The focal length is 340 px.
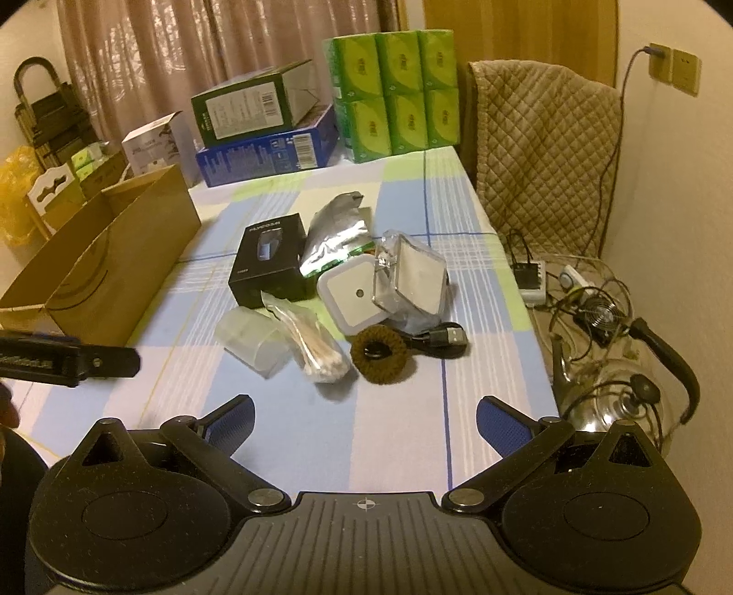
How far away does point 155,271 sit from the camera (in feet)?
1.429

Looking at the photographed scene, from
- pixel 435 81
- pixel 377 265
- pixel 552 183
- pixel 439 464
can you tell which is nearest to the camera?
pixel 439 464

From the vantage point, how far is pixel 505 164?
698mm

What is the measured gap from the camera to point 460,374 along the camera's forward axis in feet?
0.947

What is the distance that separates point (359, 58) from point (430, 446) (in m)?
0.620

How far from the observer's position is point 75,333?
28.3cm

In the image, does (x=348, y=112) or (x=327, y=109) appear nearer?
(x=348, y=112)

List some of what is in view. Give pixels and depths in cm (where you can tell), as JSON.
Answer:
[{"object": "black USB cable", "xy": [435, 341]}, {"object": "glass kettle", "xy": [606, 366]}, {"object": "brown hair tie", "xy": [379, 355]}, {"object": "black product box", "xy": [270, 261], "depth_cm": 36.7}, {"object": "padded chair", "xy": [545, 147], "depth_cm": 66.7}, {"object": "silver foil pouch", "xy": [335, 234], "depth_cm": 36.3}]

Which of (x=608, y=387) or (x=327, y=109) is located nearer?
(x=608, y=387)

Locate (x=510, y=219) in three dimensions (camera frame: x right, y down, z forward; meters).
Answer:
(0.371, -0.251, 0.800)

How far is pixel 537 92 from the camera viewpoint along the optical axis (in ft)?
1.906

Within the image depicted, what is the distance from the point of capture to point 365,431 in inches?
10.38

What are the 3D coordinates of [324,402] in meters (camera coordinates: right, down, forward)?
(-0.035, 0.073, 0.288)

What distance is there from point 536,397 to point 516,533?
0.813 feet

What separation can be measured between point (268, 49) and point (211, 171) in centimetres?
106.4

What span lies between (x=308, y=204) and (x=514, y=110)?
52.1 centimetres

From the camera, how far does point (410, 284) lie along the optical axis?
0.305 metres

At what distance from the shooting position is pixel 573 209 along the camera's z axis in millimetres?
758
